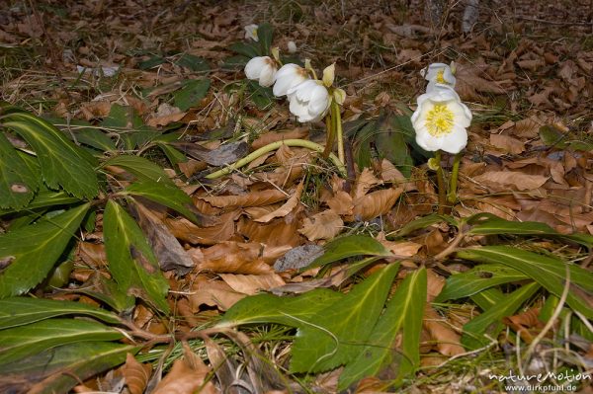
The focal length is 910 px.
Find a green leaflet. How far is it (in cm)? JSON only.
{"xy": [280, 308], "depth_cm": 83.7}
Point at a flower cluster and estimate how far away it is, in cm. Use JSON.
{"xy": [294, 86], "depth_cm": 100.0}
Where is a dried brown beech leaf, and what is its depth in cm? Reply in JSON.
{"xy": [246, 198], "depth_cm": 103.2}
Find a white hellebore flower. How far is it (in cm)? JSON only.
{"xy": [441, 120], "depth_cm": 91.4}
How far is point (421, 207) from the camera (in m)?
1.025
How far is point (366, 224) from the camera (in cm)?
99.7
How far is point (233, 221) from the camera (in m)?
1.008
